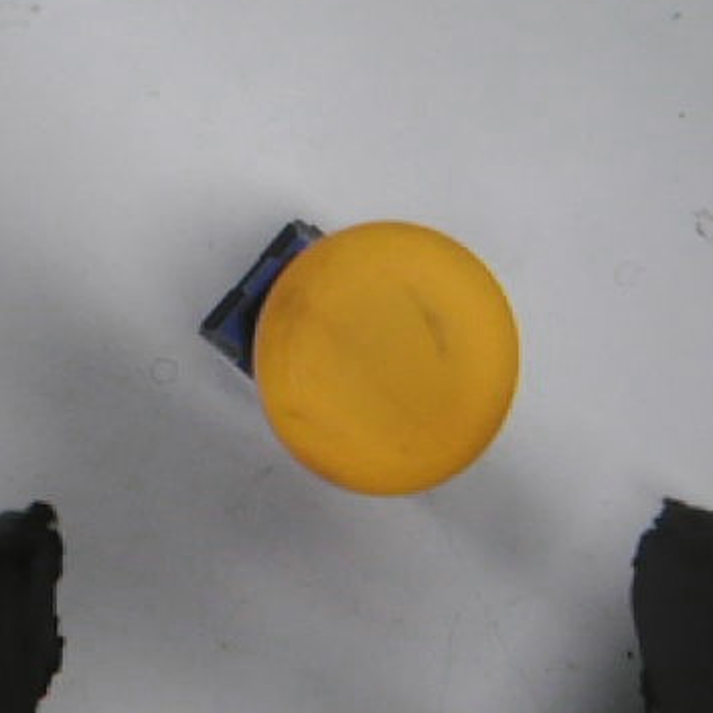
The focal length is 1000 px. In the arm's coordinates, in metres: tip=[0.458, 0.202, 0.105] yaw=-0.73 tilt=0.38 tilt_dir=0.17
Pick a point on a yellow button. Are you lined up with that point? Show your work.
Yellow button: at (387, 353)
Spot straight below the gripper: (230, 479)
Gap right in the picture ≈ 0.010 m
Gap up in the picture ≈ 0.032 m
Picture right, in the arm's axes = (cos(yaw), sin(yaw)) = (cos(-0.73), sin(-0.73)) = (0.745, -0.667)
Picture up, in the arm's axes = (-sin(yaw), cos(yaw)) = (0.667, 0.745)
Move = gap right × picture right + gap up × picture up = 0.010 × (0.745, -0.667) + 0.032 × (0.667, 0.745) = (0.029, 0.017) m
Target = tip + move = (0.458, 0.202) + (0.029, 0.017) = (0.487, 0.219) m
Distance to move = √(0.029² + 0.017²) = 0.034 m
Lined up (within 0.02 m)? 0.034 ≥ 0.02, so no
